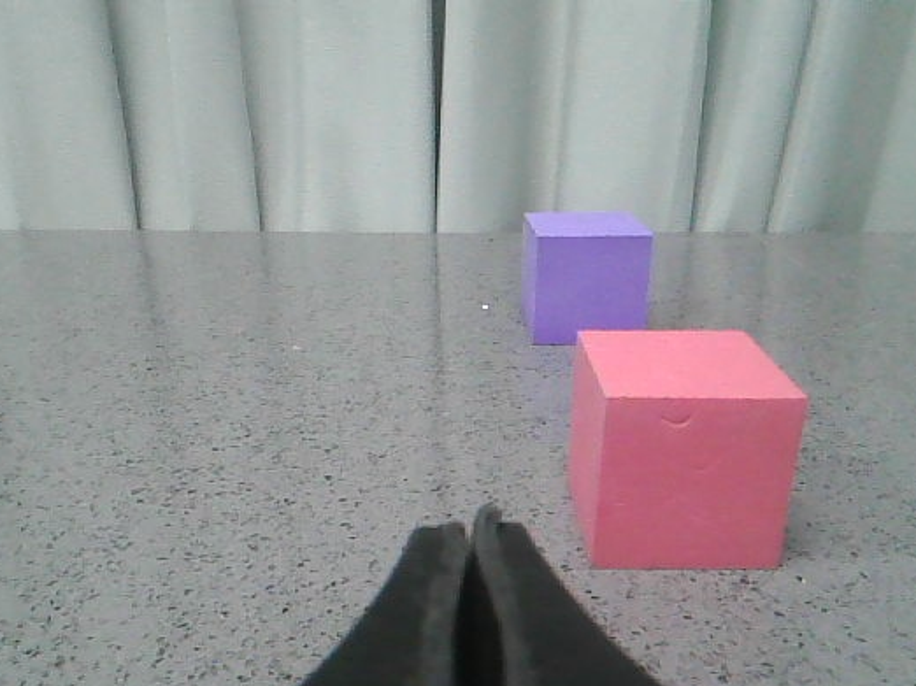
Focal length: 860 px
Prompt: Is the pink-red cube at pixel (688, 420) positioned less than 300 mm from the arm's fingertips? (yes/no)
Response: Yes.

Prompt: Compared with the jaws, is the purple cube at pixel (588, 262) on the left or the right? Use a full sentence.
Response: For alignment with the purple cube at pixel (588, 262), the direction of travel is right.

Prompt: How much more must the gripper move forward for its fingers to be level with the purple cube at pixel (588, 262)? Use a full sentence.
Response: The approach-axis offset between the TCP and the purple cube at pixel (588, 262) is 34 cm.

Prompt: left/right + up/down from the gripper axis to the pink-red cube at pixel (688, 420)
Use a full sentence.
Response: The alignment correction needed for the pink-red cube at pixel (688, 420) in the gripper frame is 7 cm to the right and 3 cm down.

